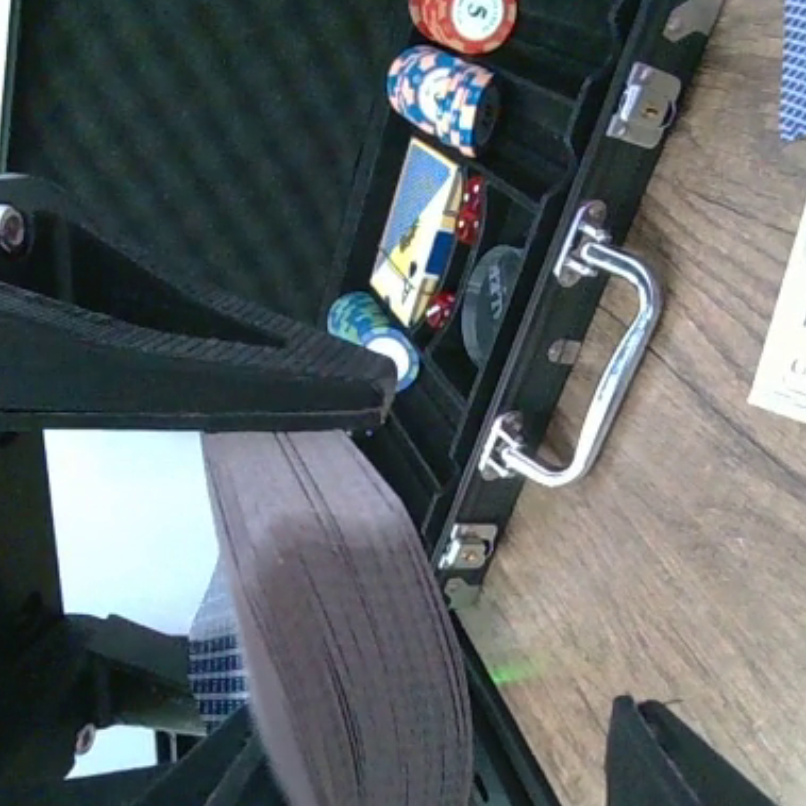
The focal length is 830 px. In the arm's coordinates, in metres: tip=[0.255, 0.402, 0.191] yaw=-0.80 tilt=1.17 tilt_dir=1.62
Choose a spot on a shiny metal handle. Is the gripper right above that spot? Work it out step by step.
Shiny metal handle: at (585, 256)
Spot straight below the gripper: right of the picture
Offset right in the picture ≈ -0.149 m
Offset up in the picture ≈ 0.158 m
Picture right, in the arm's axes = (cos(yaw), sin(yaw)) = (cos(-0.80), sin(-0.80)) = (0.697, -0.717)
Picture up, in the arm's axes = (-sin(yaw), cos(yaw)) = (0.717, 0.697)
Move = offset right × picture right + offset up × picture up = -0.149 × (0.697, -0.717) + 0.158 × (0.717, 0.697) = (0.009, 0.217) m
New position = tip + move = (0.255, 0.402) + (0.009, 0.217) = (0.264, 0.619) m
Length of the move = √(0.009² + 0.217²) = 0.217 m
Lined up (within 0.02 m)? 0.217 ≥ 0.02, so no
